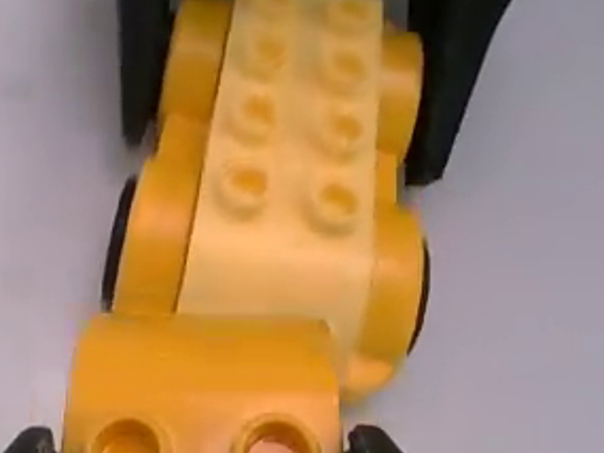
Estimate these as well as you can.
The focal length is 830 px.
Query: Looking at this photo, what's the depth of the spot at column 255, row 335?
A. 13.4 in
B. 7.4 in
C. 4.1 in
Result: C
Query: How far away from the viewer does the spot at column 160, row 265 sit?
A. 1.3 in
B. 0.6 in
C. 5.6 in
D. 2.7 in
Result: C
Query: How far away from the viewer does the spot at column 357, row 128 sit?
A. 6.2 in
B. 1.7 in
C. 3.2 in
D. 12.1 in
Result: A
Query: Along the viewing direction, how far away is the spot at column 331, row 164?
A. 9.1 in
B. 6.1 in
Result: B
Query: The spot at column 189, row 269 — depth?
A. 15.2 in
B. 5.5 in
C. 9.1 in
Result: B
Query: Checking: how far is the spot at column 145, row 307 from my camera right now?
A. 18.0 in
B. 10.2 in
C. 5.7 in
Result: C
